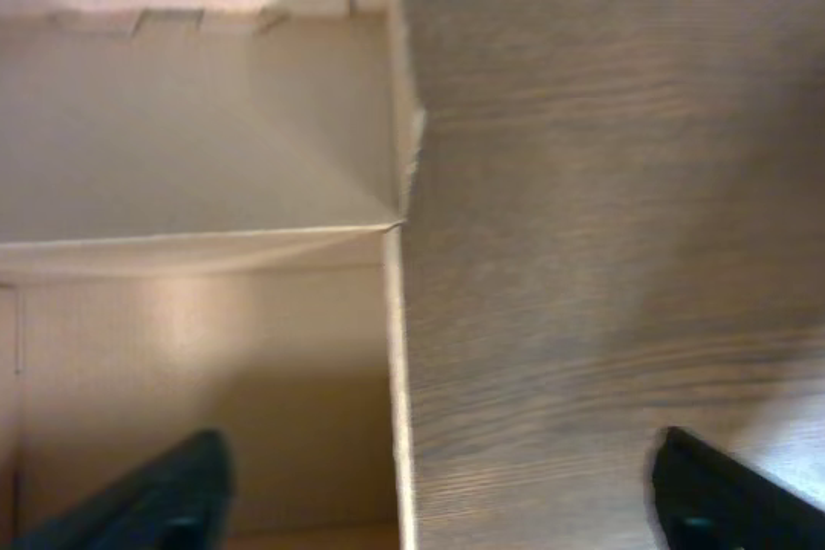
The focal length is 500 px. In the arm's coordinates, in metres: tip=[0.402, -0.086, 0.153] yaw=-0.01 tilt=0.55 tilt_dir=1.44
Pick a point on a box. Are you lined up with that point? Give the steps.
Box: pixel (191, 129)
Where the gripper would land: (422, 368)
Offset right in the picture ≈ -0.088 m
Offset up in the picture ≈ 0.094 m
Picture right, in the arm's axes = (cos(yaw), sin(yaw)) = (cos(-0.01), sin(-0.01)) = (1.000, -0.010)
Picture up, in the arm's axes = (-sin(yaw), cos(yaw)) = (0.010, 1.000)
Move = offset right · picture right + offset up · picture up = -0.088 · (1.000, -0.010) + 0.094 · (0.010, 1.000) = (-0.087, 0.095) m
Goal = tip + move = (0.402, -0.086) + (-0.087, 0.095) = (0.315, 0.009) m
Distance to move = √((-0.087)² + 0.095²) = 0.129 m
Lined up (within 0.02 m)? 0.129 ≥ 0.02, so no
